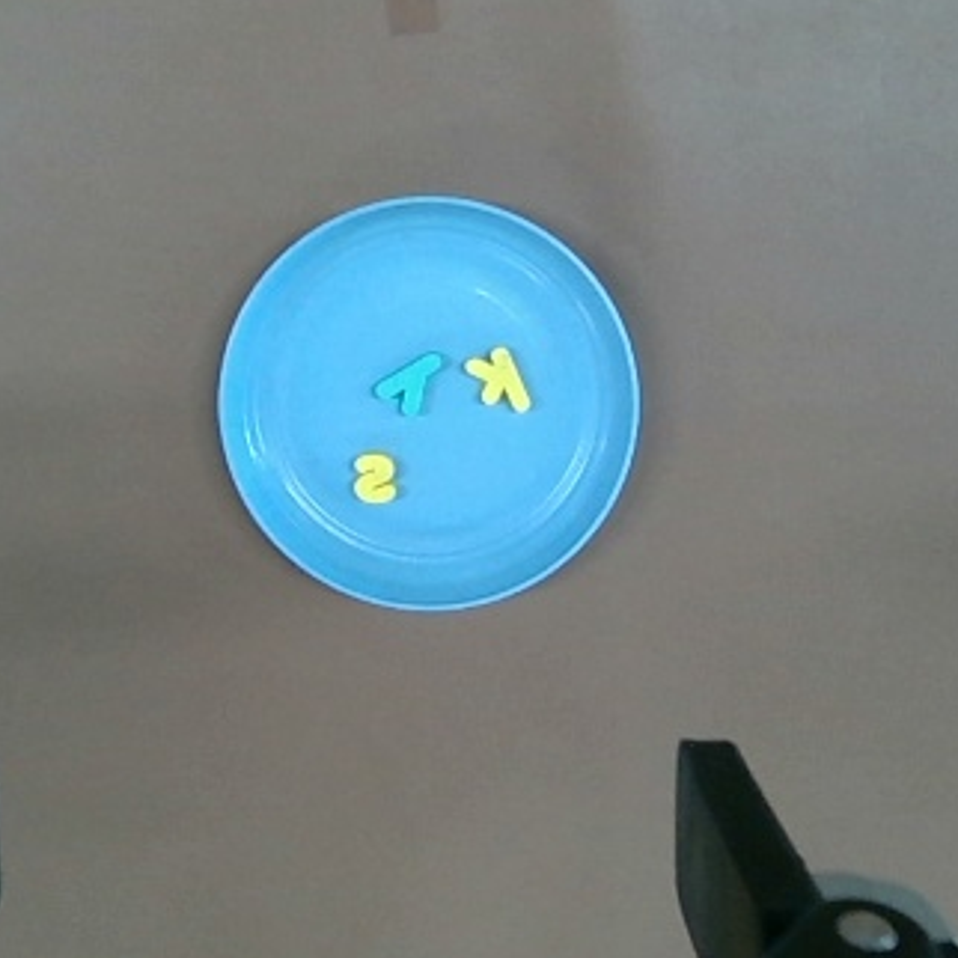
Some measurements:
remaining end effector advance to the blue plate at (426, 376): 39 centimeters
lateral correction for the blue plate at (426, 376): right
